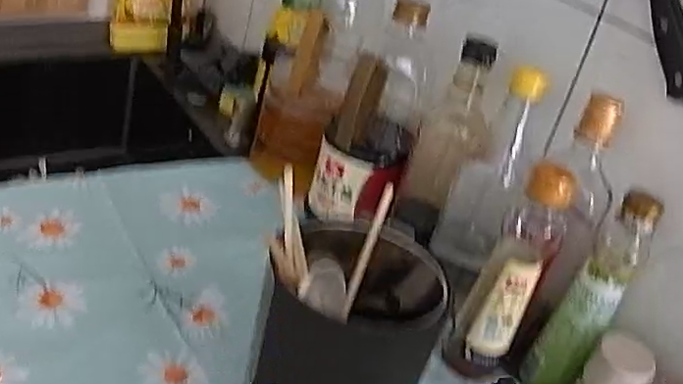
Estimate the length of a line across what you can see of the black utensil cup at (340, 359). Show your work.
Real span ~ 9.1 cm
Edge pixels: (260, 345), (420, 373)
Apparent span = sqrt((420 - 260)**2 + (373 - 345)**2) = 162 px
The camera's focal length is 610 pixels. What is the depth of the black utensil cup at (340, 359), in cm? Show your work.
Depth = focal length * real span / apparent span = 610 * 9.1 / 162 = 34.3 cm
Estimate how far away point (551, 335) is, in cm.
50.7
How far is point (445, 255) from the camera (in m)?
0.586
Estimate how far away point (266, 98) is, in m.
0.688
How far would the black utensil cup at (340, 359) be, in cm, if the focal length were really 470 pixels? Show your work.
Depth = focal length * real span / apparent span = 470 * 9.1 / 162 = 26.4 cm
